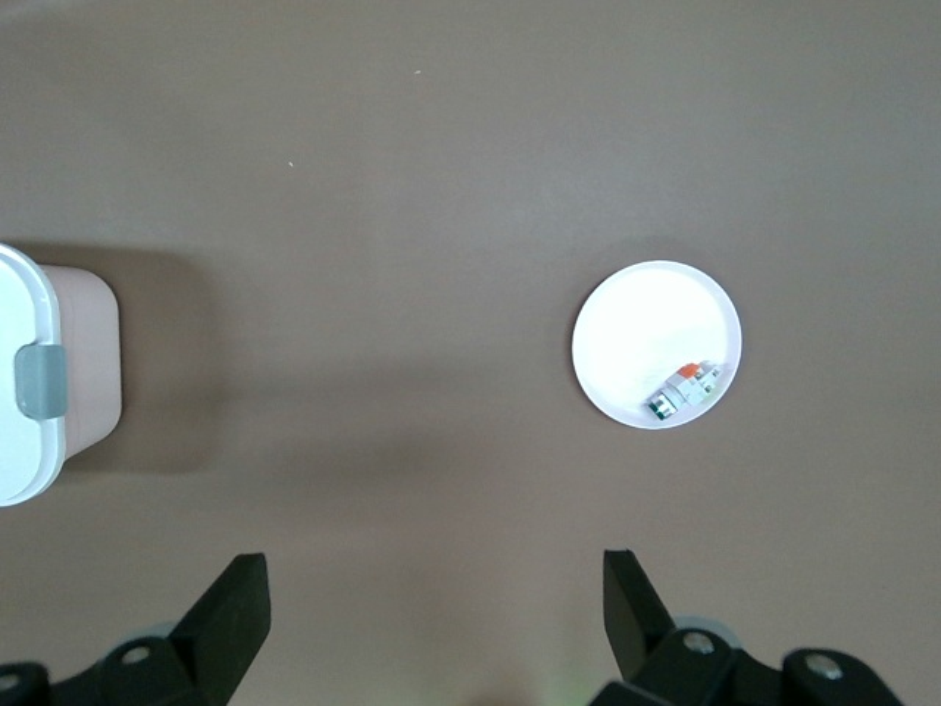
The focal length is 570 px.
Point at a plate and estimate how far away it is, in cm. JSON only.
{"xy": [657, 316], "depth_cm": 62.7}
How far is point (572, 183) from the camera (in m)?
0.612
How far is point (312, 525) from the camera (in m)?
0.671
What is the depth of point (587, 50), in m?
0.593
